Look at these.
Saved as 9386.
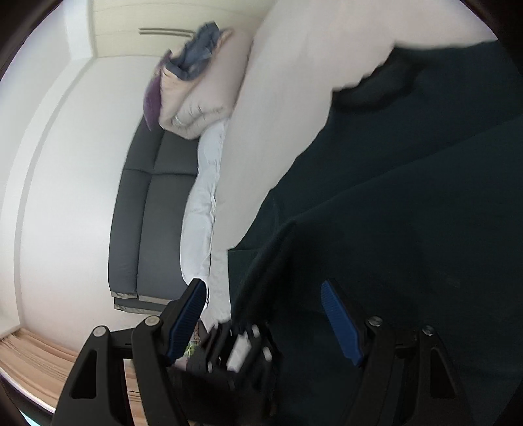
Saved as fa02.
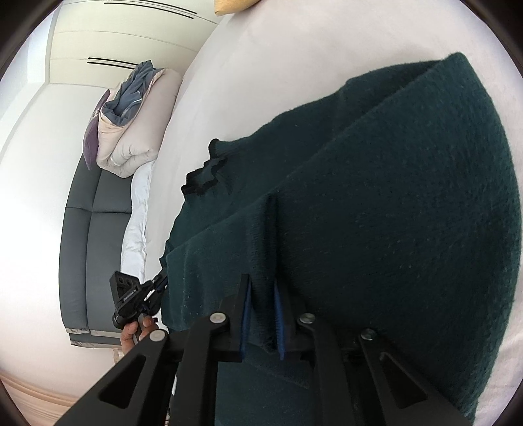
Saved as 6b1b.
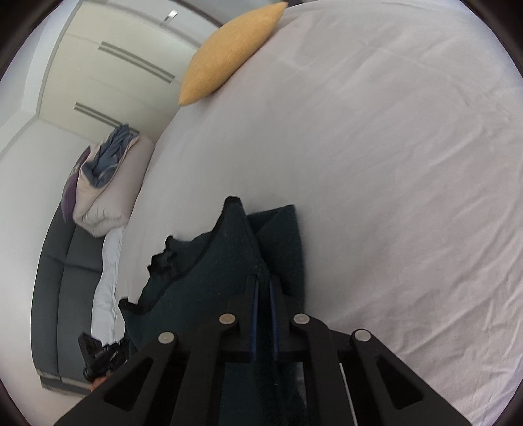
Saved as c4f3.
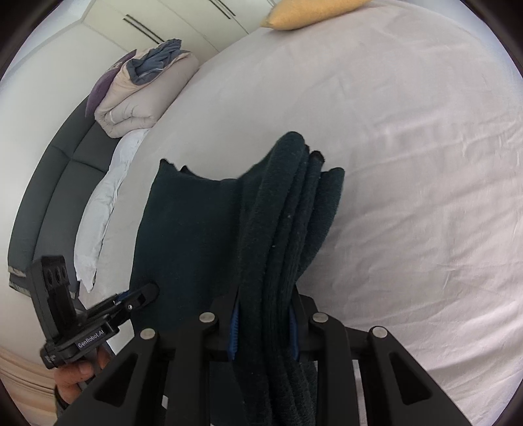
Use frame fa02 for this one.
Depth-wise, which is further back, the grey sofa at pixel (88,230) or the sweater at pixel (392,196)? The grey sofa.
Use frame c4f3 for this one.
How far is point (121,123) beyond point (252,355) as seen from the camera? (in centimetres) Something like 90.4cm.
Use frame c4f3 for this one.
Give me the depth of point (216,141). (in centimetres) Close to 38.1cm.
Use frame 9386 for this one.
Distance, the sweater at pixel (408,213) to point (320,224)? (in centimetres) I'd say 8.5cm.
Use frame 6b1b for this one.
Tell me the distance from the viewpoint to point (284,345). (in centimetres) The depth is 6.6cm.
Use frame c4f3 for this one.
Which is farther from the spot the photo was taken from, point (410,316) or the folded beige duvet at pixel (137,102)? It would be the folded beige duvet at pixel (137,102).
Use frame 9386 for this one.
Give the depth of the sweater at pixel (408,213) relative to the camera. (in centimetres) I'd estimate 10.1cm.
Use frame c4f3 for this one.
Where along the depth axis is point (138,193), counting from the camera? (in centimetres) The camera is 59.9cm from point (138,193).
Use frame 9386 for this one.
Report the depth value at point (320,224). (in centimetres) Maybe 17.7cm.
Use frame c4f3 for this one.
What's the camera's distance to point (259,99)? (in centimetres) It's roughly 35.7cm from the lens.
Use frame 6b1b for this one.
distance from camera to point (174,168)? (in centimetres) The depth is 50.1cm.
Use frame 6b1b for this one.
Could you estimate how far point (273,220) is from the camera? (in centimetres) Approximately 15.2cm.
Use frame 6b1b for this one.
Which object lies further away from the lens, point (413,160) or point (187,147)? I think point (187,147).
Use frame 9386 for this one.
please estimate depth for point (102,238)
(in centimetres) 120.2cm or so.
